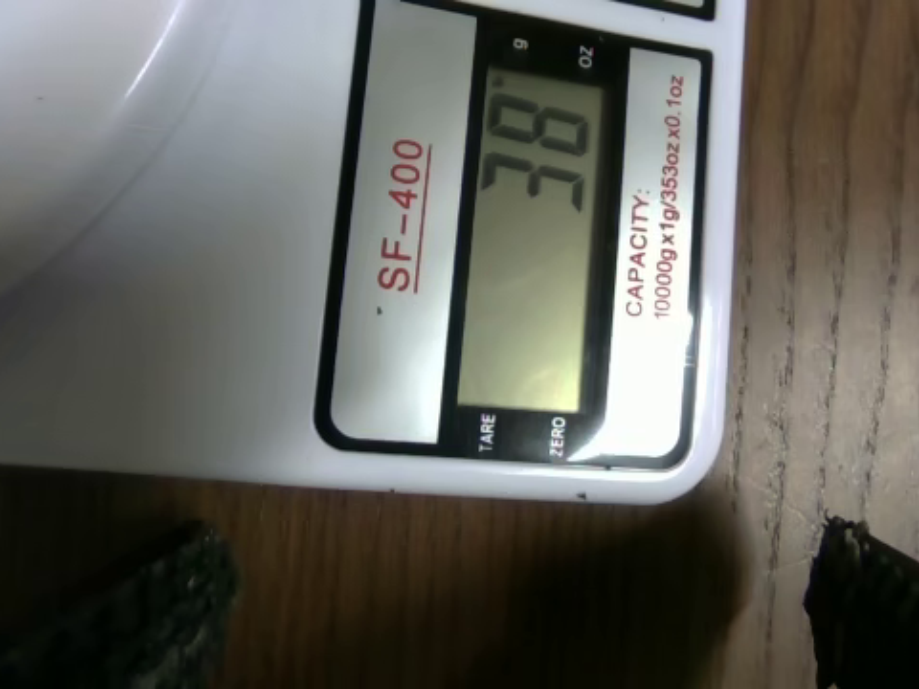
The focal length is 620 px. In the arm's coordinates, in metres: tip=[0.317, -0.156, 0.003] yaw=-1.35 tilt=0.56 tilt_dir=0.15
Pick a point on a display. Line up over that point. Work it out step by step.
Display: at (542, 136)
Where the gripper would land: (517, 544)
Error right in the picture: about 0.003 m
Error up in the picture: about 0.066 m
Picture right, in the arm's axes = (cos(yaw), sin(yaw)) = (cos(-1.35), sin(-1.35)) = (0.219, -0.976)
Picture up, in the arm's axes = (-sin(yaw), cos(yaw)) = (0.976, 0.219)
Move = error right * picture right + error up * picture up = 0.003 * (0.219, -0.976) + 0.066 * (0.976, 0.219) = (0.065, 0.012) m
Goal = tip + move = (0.317, -0.156) + (0.065, 0.012) = (0.382, -0.144) m
Length of the move = sqrt(0.065^2 + 0.012^2) = 0.066 m
Already lined up (within 0.02 m)? 0.066 >= 0.02, so no
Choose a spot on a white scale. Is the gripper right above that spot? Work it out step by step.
White scale: at (324, 232)
Where the gripper would land: (517, 544)
Error right in the picture: about -0.029 m
Error up in the picture: about 0.049 m
Picture right, in the arm's axes = (cos(yaw), sin(yaw)) = (cos(-1.35), sin(-1.35)) = (0.219, -0.976)
Picture up, in the arm's axes = (-sin(yaw), cos(yaw)) = (0.976, 0.219)
Move = error right * picture right + error up * picture up = -0.029 * (0.219, -0.976) + 0.049 * (0.976, 0.219) = (0.041, 0.039) m
Goal = tip + move = (0.317, -0.156) + (0.041, 0.039) = (0.358, -0.117) m
Length of the move = sqrt(0.041^2 + 0.039^2) = 0.057 m
Lined up (within 0.02 m)? 0.057 >= 0.02, so no
